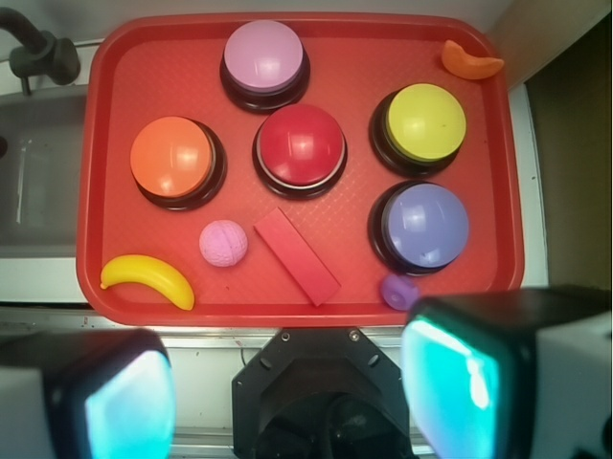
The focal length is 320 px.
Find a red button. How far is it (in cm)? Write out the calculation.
Position in the image: (300, 143)
Opposite edges: (255, 149), (345, 149)
Apparent size = 345 - 255 = 90 px
Actual size: about 7.6 cm
Distance = focal length * actual size / apparent size = 320 * 7.6 / 90 = 27.0 cm
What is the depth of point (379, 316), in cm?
27.3
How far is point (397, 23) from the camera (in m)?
0.299
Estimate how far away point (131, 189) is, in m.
0.295
